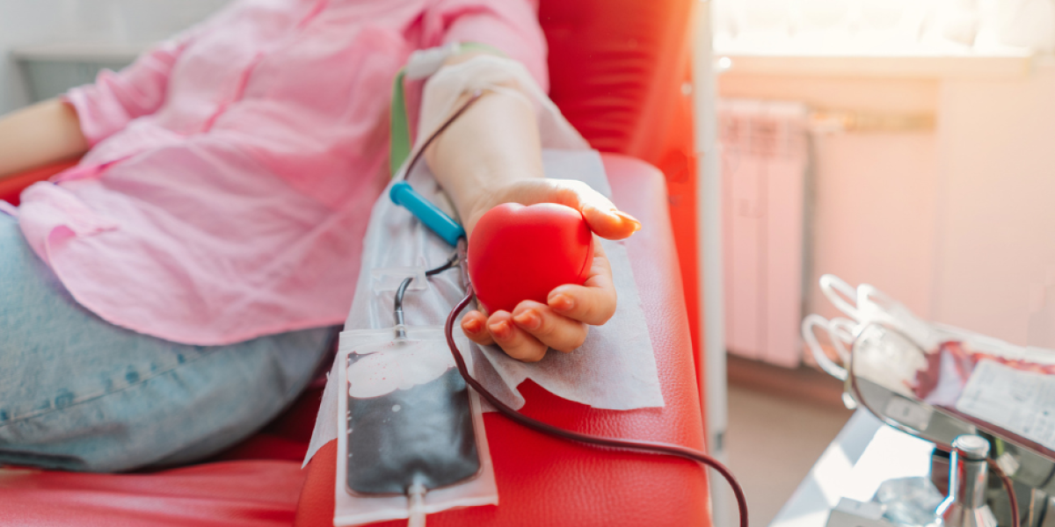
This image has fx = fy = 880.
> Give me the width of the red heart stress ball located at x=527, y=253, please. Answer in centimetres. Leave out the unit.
7.7
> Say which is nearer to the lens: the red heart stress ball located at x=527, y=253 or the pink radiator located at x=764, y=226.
red heart stress ball
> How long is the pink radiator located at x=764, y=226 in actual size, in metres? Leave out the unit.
0.492
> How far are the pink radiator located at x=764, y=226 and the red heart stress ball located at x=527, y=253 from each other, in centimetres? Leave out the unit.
123.6
